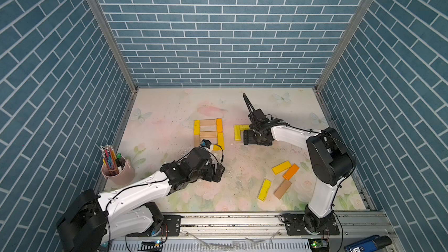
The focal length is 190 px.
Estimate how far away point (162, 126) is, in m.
1.062
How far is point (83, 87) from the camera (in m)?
0.810
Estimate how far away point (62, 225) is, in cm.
43.2
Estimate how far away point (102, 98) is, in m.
0.944
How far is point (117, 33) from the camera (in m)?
0.987
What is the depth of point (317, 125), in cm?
107.8
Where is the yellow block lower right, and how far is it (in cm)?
(263, 192), 82.7 cm
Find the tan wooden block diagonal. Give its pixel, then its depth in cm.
(202, 133), 100.8 cm
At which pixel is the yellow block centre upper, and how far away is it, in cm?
(220, 138), 99.4 cm
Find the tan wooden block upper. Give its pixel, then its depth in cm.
(203, 122), 105.6 cm
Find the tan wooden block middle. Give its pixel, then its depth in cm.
(196, 138), 99.6 cm
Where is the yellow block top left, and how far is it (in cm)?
(197, 123), 105.2 cm
